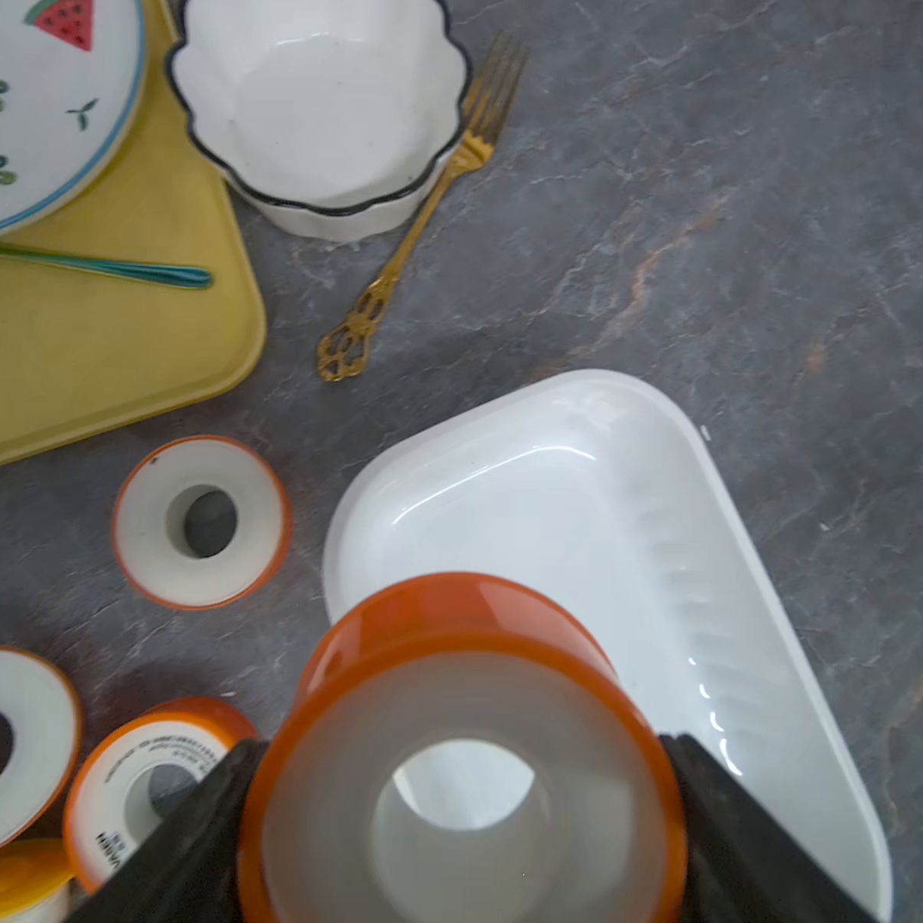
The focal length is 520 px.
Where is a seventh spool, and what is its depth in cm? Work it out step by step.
Position in the image: (143, 518)
Edge pixels: (157, 449), (241, 595)
Size in pixels = sqrt((241 - 157)**2 + (595 - 449)**2) = 168 px
True size ~ 7.1 cm
Depth = focal length * true size / size in pixels = 520 * 7.1 / 168 = 22.0 cm
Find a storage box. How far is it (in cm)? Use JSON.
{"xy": [726, 559], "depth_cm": 22.5}
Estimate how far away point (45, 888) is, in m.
0.191
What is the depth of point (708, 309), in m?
0.301
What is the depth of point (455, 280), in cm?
28.4
